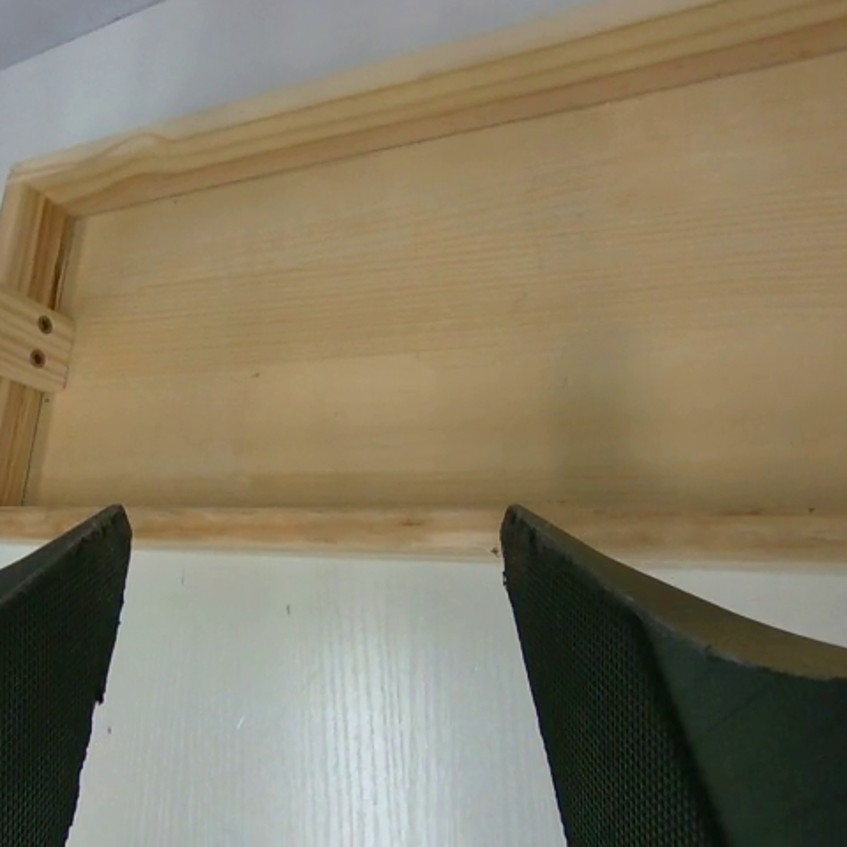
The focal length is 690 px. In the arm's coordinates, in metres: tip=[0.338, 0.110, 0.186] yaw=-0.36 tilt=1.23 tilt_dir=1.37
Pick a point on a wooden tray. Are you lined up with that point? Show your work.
Wooden tray: pixel (433, 353)
Spot straight below the gripper: (483, 591)
Error right in the image ≈ -0.013 m
Error up in the image ≈ 0.113 m
Image right, in the arm's axes = (cos(yaw), sin(yaw)) = (cos(-0.36), sin(-0.36)) = (0.936, -0.352)
Image up, in the arm's axes = (-sin(yaw), cos(yaw)) = (0.352, 0.936)
Move = error right × image right + error up × image up = -0.013 × (0.936, -0.352) + 0.113 × (0.352, 0.936) = (0.028, 0.110) m
New position = tip + move = (0.338, 0.110) + (0.028, 0.110) = (0.366, 0.220) m
Length of the move = √(0.028² + 0.110²) = 0.114 m
Lined up (within 0.02 m)? 0.114 ≥ 0.02, so no
